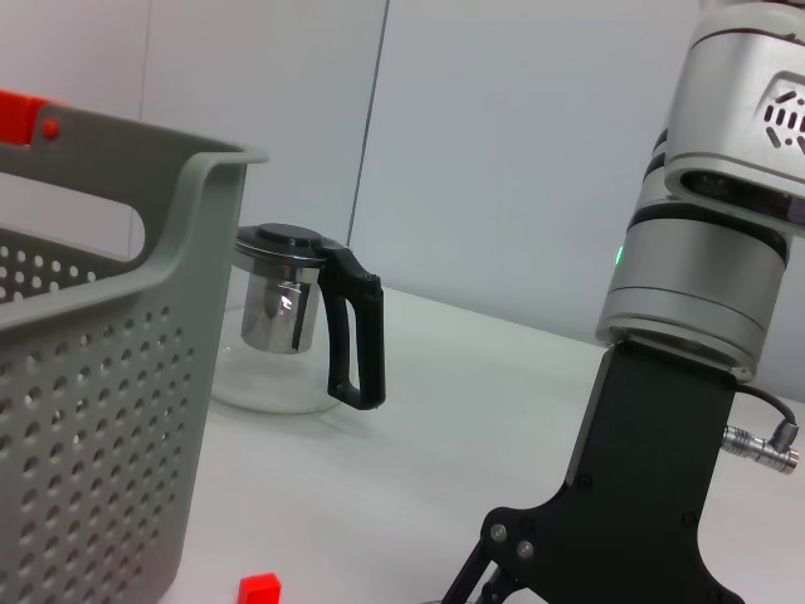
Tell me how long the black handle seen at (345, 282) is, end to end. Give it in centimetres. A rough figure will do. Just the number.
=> 11
